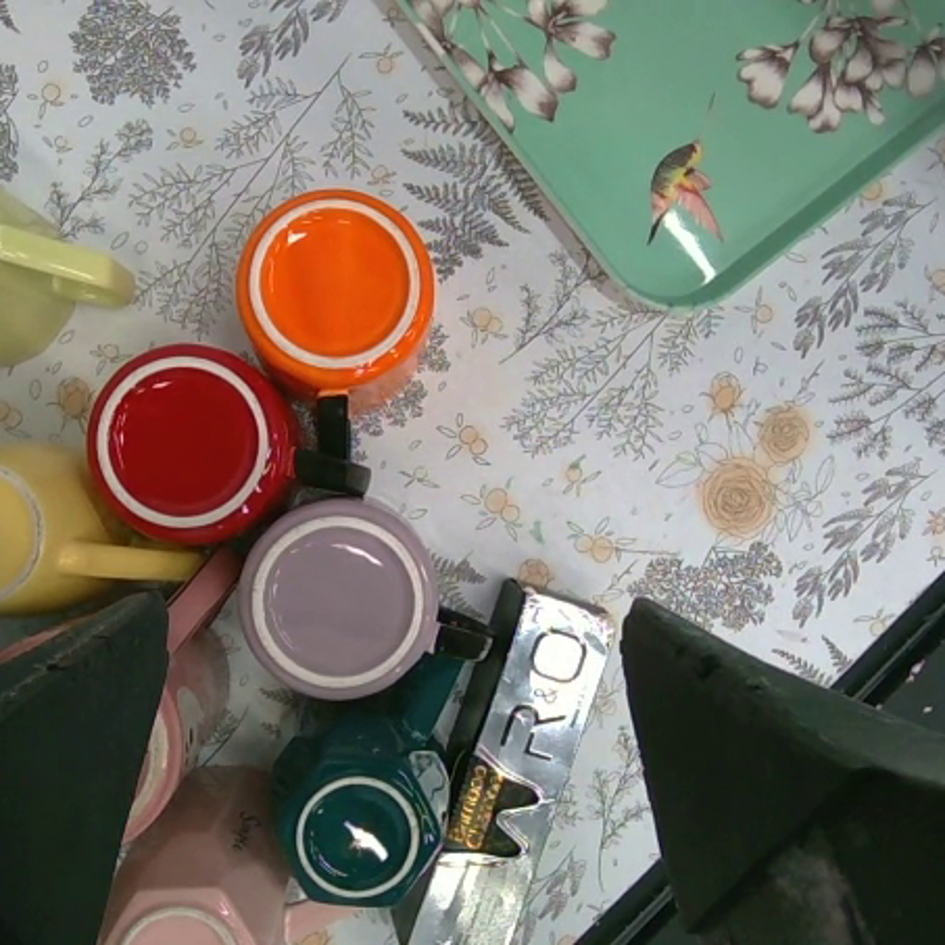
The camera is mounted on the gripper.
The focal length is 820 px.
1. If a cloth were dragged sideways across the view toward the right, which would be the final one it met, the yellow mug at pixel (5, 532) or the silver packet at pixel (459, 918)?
the silver packet
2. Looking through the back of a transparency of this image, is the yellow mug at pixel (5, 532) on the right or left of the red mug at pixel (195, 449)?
right
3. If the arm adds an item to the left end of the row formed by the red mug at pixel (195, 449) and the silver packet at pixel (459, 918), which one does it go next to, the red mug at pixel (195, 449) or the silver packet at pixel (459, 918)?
the red mug
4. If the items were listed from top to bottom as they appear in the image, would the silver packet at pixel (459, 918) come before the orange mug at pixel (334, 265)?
no
